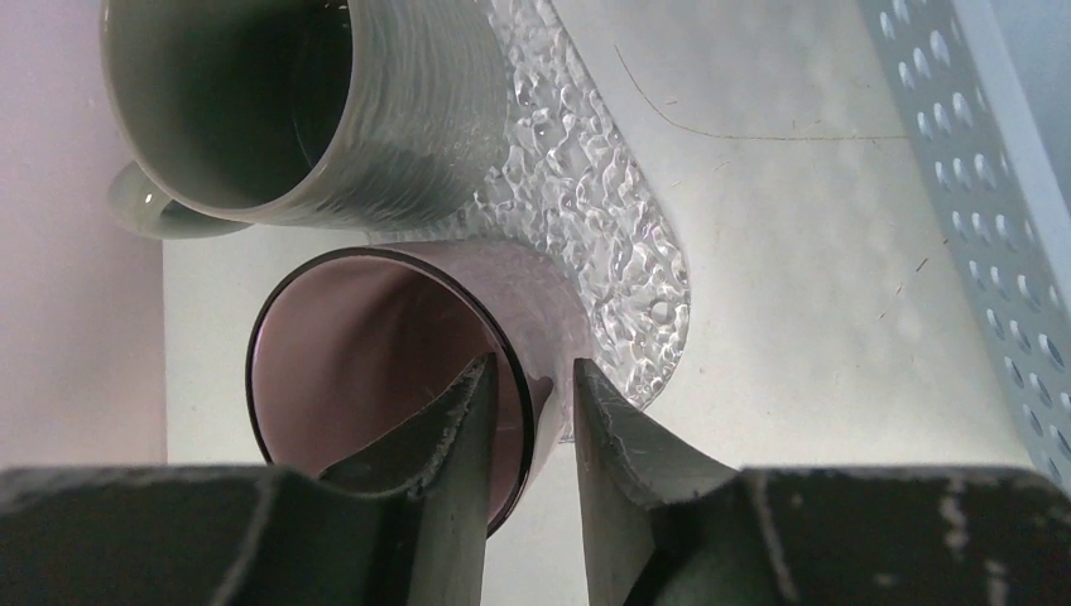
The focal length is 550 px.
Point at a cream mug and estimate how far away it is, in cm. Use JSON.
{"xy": [310, 112], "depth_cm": 22.9}
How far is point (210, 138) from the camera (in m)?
0.185
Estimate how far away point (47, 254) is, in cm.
28.2
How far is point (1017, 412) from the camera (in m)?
0.168
